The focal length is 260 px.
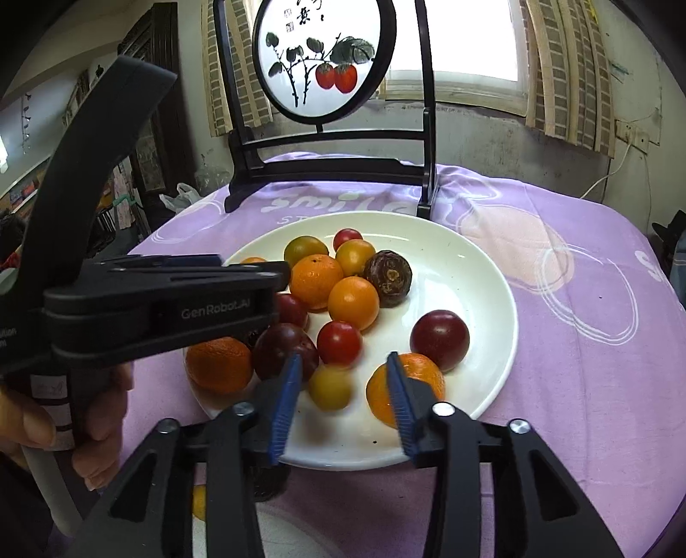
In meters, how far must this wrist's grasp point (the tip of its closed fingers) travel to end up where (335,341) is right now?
0.03

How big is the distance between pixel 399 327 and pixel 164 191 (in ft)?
5.22

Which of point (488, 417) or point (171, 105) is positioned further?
point (171, 105)

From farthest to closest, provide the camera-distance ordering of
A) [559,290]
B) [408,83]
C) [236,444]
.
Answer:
1. [408,83]
2. [559,290]
3. [236,444]

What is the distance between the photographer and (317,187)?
0.42 m

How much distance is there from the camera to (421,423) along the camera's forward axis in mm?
76

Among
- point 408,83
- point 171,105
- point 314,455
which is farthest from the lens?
point 171,105

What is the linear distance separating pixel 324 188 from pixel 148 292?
40.7 cm

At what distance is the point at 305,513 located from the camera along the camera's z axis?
10.8 centimetres

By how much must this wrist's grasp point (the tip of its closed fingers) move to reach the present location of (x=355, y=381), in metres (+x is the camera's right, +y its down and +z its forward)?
(0.006, 0.022, 0.038)

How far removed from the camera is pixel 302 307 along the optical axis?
0.19 meters

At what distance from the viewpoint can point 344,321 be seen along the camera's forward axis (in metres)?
0.18

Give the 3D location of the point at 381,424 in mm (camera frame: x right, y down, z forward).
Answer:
(22, 77, 140)

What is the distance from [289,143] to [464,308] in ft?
1.21

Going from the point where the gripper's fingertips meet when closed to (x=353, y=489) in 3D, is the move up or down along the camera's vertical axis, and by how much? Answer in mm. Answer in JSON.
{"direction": "down", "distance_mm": 73}

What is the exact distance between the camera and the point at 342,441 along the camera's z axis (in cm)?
13.1

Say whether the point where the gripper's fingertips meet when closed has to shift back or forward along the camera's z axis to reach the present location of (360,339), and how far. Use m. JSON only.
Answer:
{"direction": "forward", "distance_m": 0.035}

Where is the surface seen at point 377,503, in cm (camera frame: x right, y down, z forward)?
(1.8, 11.5, 11.0)

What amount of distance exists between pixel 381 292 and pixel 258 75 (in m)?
0.46

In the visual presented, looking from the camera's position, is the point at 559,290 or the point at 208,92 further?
the point at 208,92

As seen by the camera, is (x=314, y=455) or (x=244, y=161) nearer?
(x=314, y=455)

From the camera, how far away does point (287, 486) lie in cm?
12.0

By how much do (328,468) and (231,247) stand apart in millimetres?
290

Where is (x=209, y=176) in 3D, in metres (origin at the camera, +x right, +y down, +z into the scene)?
(-0.780, -0.671, 1.276)

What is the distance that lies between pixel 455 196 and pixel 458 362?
11.77 inches

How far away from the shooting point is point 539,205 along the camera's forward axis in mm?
304

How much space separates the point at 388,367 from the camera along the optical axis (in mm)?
116
